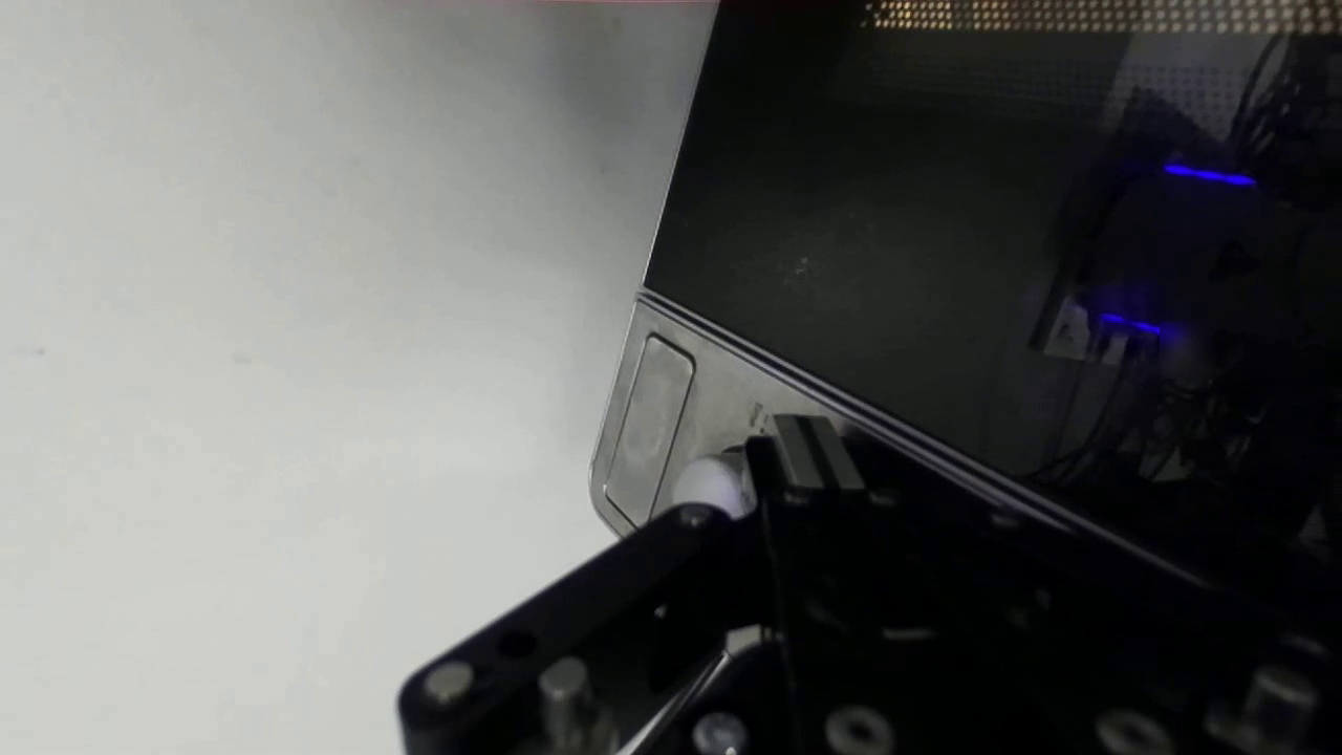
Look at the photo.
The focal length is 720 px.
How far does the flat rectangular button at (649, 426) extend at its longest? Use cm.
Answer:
About 5.8 cm
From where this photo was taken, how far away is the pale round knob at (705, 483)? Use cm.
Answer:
About 18.9 cm
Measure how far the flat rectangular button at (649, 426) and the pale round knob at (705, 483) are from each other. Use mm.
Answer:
About 44 mm
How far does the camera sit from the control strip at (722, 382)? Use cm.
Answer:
About 20.3 cm
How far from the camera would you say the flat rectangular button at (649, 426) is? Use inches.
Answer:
About 9.0 in
